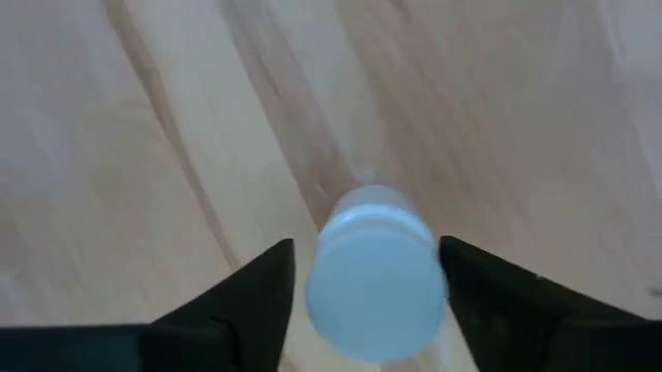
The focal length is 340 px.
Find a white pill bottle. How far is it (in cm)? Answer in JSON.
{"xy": [374, 279], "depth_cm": 8.3}
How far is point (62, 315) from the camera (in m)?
0.174
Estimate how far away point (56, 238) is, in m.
0.168
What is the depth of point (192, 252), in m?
0.162
